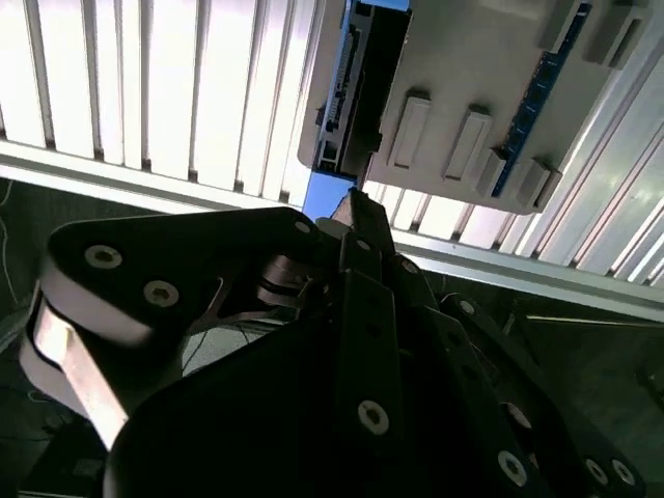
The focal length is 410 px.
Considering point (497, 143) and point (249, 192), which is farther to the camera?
point (249, 192)

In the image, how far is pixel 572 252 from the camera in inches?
14.66

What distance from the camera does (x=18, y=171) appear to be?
0.349 meters

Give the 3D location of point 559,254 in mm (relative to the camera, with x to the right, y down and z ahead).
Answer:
(210, 8, 374)

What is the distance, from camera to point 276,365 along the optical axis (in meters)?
0.075

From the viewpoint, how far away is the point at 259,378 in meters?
0.071

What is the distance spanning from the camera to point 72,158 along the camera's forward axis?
0.342m

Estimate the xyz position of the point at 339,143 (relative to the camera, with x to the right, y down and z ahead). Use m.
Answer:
(0.004, -0.043, 0.172)

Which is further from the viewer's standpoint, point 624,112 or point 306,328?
point 624,112

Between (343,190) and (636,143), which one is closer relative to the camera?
(343,190)

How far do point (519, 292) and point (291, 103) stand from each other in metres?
1.255

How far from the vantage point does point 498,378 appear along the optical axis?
10.4cm

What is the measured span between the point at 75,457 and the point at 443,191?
1852 millimetres

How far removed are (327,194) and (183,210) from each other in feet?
0.730

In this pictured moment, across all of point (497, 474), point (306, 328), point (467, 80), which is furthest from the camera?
point (467, 80)

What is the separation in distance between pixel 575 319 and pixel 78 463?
73.41 inches

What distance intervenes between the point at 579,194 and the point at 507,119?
0.323ft

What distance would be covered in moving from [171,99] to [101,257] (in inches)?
10.93

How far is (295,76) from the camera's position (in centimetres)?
30.2

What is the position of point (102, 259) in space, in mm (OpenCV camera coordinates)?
(-41, 2, 74)

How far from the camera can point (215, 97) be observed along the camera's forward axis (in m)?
0.312

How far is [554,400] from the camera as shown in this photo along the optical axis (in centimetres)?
9.4

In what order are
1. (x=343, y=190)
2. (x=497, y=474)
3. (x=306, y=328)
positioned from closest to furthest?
(x=497, y=474) → (x=306, y=328) → (x=343, y=190)
